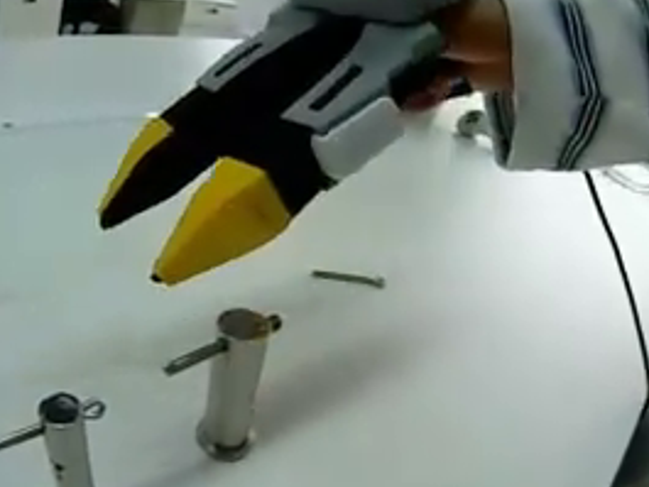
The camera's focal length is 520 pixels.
Please report the distance between the lens and point (647, 463). A rough figure will do. Don't use digits.
Twenty-seven centimetres.
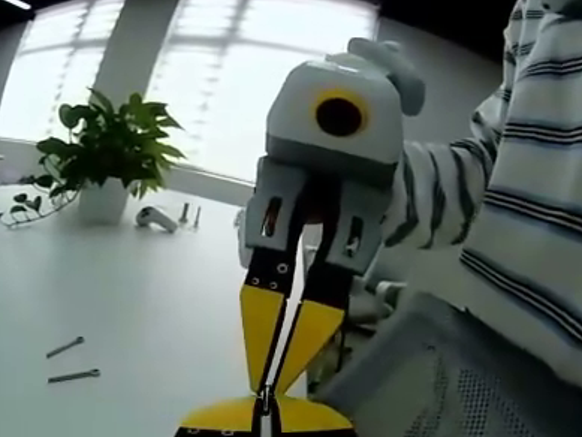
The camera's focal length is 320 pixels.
Please report the distance between the lens and point (18, 273). A rough figure will do. Don't use digits.
Thirty-four centimetres.
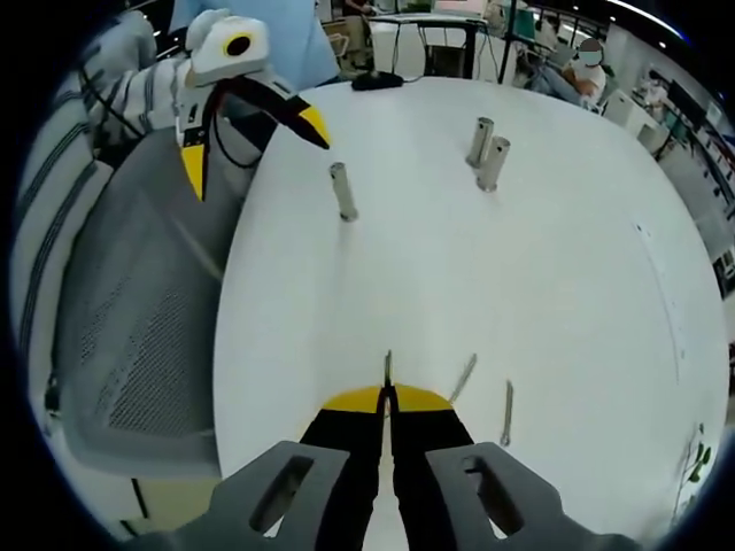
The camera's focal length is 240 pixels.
Please report the distance between the lens and point (567, 161). A rough figure will do. Don't use digits.
Twenty-seven centimetres.
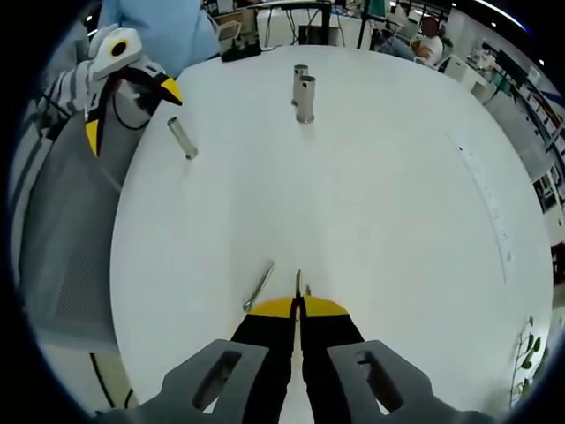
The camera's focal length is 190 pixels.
Please report the distance between the lens and point (217, 68). A rough figure will do. Don't use digits.
Thirty-four centimetres.
